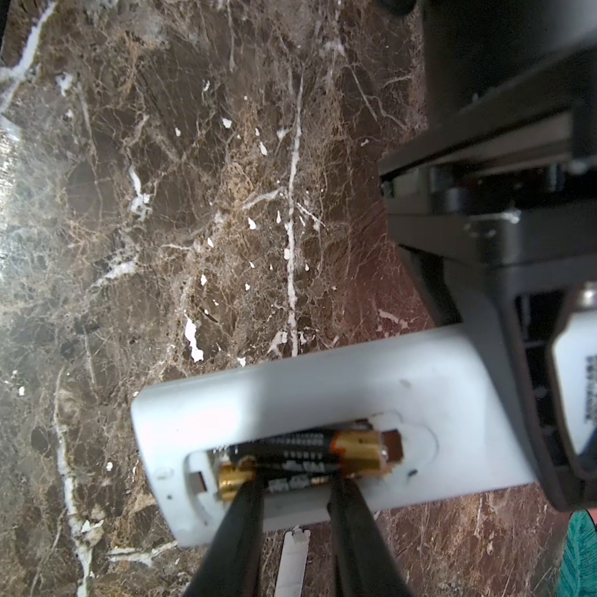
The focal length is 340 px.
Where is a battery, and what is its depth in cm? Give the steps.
Pixel: (315, 451)
Edges: (227, 449), (402, 453)
Span in the image = √((402 − 227)² + (453 − 449)²) = 175 px
Real span ≈ 4.9 cm
Depth = focal length × real span / span in the image = 340 × 4.9 / 175 = 9.5 cm
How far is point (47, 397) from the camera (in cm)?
21.5
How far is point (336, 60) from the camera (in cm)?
28.3
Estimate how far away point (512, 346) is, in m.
0.07
